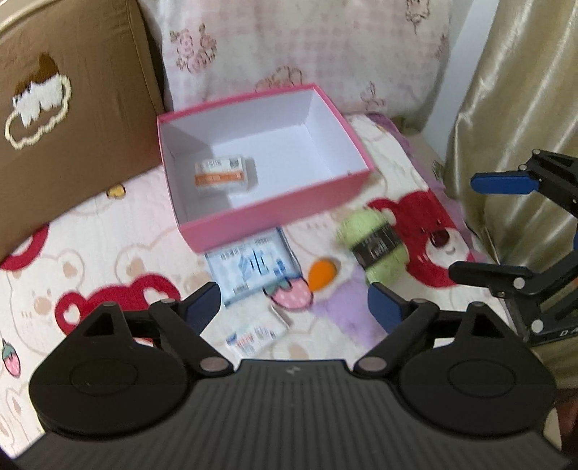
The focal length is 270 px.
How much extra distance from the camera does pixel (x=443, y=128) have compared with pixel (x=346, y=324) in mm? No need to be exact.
Around 481 mm, I think.

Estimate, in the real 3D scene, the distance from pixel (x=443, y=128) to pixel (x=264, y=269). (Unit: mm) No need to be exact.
My estimate is 883 mm.

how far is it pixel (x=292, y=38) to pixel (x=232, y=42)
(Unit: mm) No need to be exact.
Approximately 103 mm.

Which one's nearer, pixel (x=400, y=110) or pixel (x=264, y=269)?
Looks like pixel (x=264, y=269).

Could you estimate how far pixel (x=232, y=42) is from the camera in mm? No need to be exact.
Around 334 mm.

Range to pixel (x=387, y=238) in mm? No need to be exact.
Depth: 377 mm.

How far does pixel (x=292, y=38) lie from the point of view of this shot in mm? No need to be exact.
371 mm, roughly.

